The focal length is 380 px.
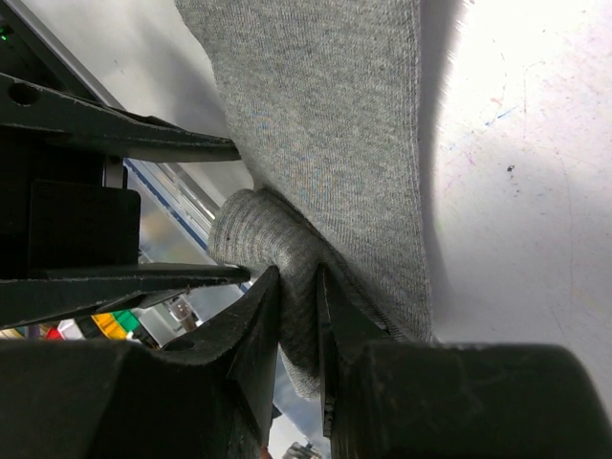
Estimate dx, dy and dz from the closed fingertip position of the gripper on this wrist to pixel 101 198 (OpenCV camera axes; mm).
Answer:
(-96, -32, 29)

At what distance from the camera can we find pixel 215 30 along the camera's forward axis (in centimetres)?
10.8

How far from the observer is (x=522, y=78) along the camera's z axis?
0.213 ft

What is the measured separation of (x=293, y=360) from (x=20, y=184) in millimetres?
131

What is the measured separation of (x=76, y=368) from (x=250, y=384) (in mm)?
56

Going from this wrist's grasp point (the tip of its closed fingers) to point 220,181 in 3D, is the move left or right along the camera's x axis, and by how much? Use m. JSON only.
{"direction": "left", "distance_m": 0.046}

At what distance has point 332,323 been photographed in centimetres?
8.8

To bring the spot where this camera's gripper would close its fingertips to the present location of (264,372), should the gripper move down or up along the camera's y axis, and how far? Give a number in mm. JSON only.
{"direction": "down", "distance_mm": 23}

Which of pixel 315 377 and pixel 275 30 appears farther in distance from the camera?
pixel 315 377

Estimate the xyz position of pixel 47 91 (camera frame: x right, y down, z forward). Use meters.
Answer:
(-0.094, -0.048, 0.131)

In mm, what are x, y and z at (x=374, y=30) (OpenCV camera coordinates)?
(12, -40, 76)

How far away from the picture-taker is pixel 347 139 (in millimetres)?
100

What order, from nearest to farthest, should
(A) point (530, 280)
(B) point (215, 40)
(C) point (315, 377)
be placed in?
(A) point (530, 280) → (B) point (215, 40) → (C) point (315, 377)

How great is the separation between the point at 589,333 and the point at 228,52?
0.398 feet

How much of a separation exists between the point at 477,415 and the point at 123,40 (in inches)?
8.48

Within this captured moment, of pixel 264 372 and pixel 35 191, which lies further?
pixel 35 191

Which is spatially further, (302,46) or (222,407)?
(302,46)

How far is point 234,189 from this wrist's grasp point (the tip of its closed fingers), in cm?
7.2

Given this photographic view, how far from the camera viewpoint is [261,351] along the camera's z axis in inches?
3.95

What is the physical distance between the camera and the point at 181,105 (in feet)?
0.595

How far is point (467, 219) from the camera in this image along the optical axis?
0.307 ft

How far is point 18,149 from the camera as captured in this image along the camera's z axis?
15.0 centimetres

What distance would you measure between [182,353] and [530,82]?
77mm

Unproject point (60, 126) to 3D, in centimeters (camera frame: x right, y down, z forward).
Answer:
(-9.0, -3.6, 13.2)

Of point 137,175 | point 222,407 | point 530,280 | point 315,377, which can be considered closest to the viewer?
point 222,407

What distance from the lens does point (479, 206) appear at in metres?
0.088
